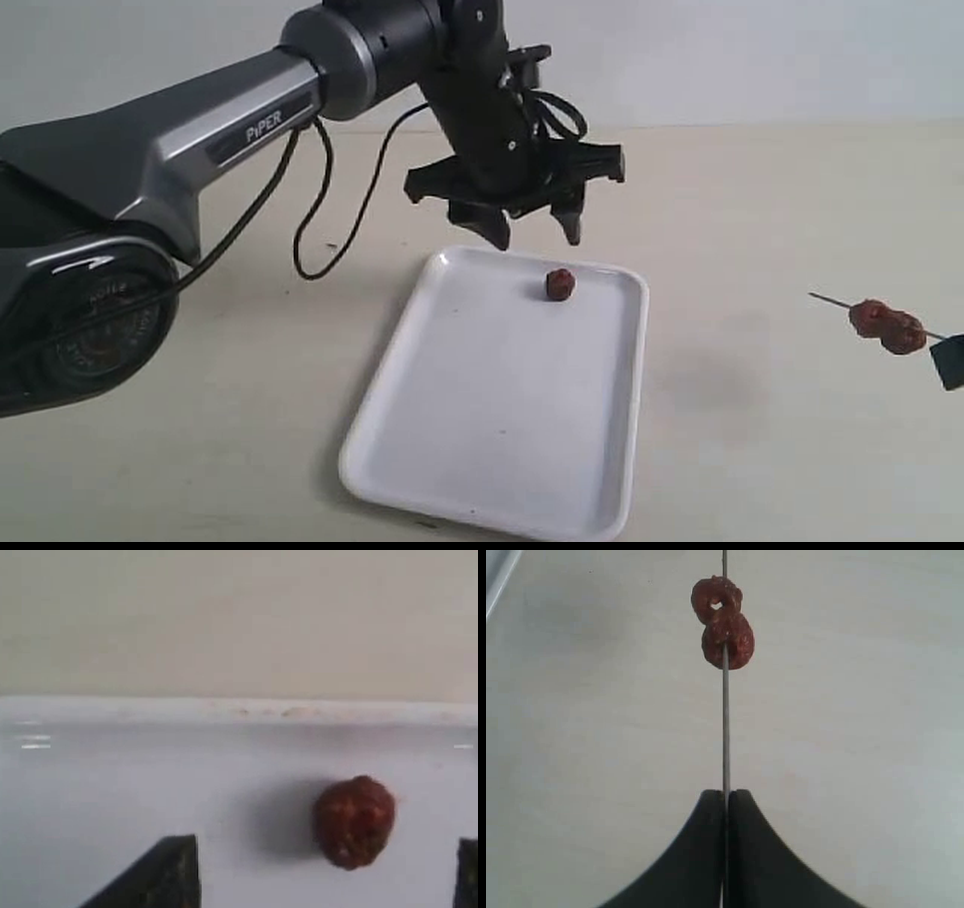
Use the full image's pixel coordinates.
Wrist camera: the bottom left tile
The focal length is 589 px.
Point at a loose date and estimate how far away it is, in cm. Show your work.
Pixel: (355, 821)
Opposite edges: (322, 851), (386, 787)
Size in pixels = √((386 - 322)² + (851 - 787)²) = 91 px
Physical size ≈ 2.6 cm
Depth = focal length × physical size / size in pixels = 589 × 2.6 / 91 = 16.8 cm
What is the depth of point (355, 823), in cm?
16.3
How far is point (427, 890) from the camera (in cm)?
19.2
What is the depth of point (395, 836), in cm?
18.7
